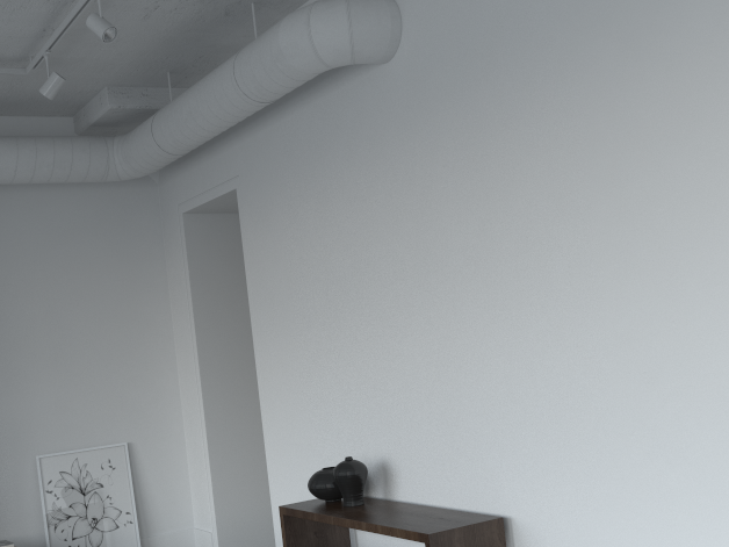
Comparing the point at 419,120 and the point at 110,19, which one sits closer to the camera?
the point at 419,120

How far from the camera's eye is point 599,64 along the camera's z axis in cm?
371

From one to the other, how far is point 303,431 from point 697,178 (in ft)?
10.2

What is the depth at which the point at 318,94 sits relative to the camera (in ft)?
17.9

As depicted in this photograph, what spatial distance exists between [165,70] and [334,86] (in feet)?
5.27

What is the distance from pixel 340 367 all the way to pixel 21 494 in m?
2.77

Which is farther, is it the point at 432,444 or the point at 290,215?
the point at 290,215

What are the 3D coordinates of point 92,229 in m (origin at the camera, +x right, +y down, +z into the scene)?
(-1.94, -0.31, 7.29)

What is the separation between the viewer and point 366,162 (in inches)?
200

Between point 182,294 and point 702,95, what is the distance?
15.4 feet

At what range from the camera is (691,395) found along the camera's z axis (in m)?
3.44

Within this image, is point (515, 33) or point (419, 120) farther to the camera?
point (419, 120)

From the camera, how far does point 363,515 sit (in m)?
4.68

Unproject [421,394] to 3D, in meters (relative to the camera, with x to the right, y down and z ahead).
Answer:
(0.27, 0.56, 4.80)

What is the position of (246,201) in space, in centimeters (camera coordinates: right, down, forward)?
(-72, -44, 630)

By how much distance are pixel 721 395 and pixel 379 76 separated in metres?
2.35

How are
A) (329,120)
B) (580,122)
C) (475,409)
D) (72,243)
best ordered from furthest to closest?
(72,243), (329,120), (475,409), (580,122)

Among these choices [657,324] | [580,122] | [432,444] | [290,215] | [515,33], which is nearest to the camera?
[657,324]

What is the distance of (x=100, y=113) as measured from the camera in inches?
268

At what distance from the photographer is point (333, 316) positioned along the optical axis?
5.47 m

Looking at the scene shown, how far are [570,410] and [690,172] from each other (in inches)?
41.3

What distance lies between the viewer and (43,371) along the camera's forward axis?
7001 mm

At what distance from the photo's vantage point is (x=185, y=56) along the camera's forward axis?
20.3ft
